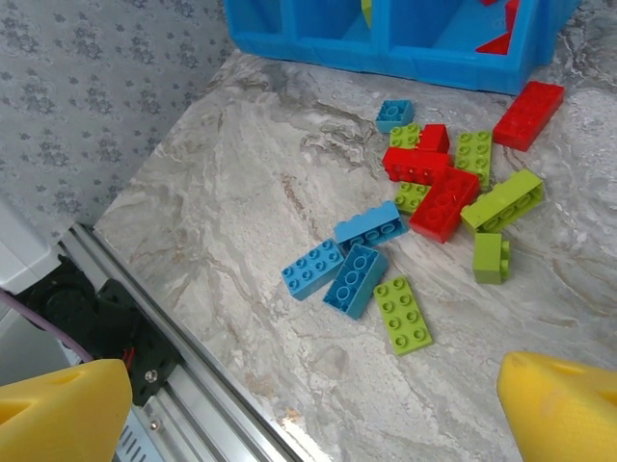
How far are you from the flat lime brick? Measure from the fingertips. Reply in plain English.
The fingertips are 24.2 cm from the flat lime brick.
